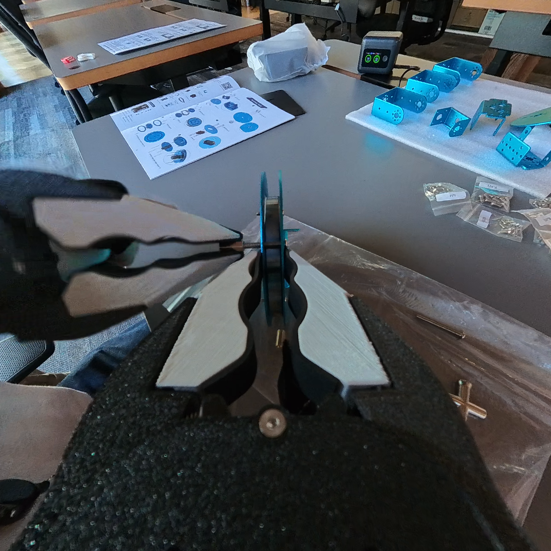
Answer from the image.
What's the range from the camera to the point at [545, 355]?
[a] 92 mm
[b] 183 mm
b

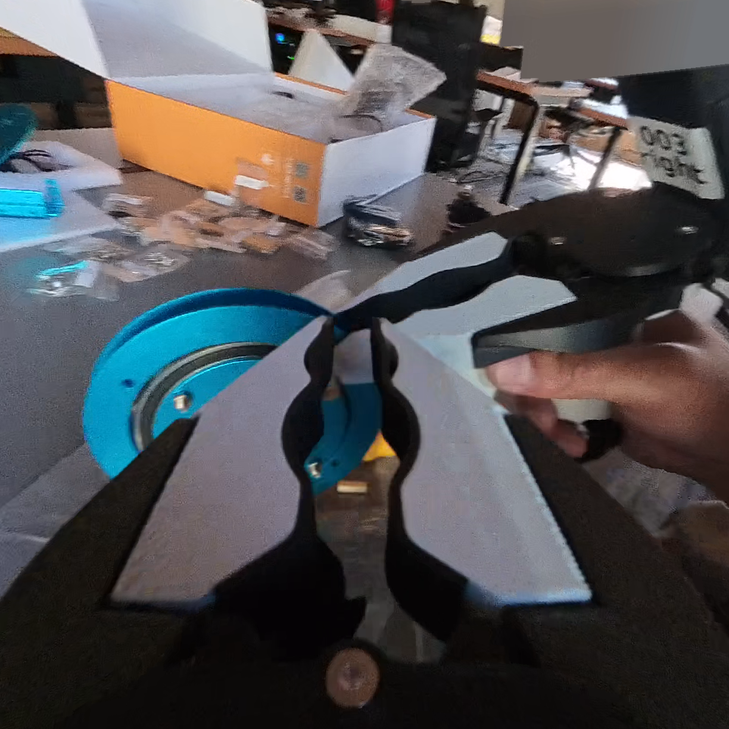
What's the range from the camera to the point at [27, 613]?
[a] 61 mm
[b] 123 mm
a

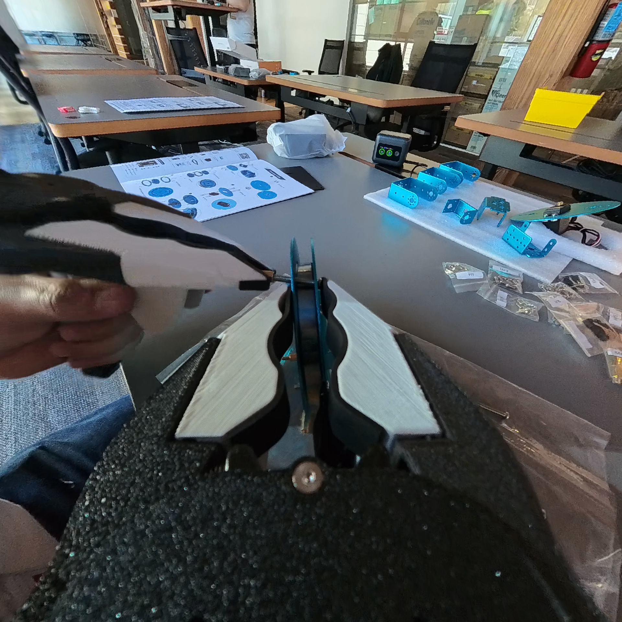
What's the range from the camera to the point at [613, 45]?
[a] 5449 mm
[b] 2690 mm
b

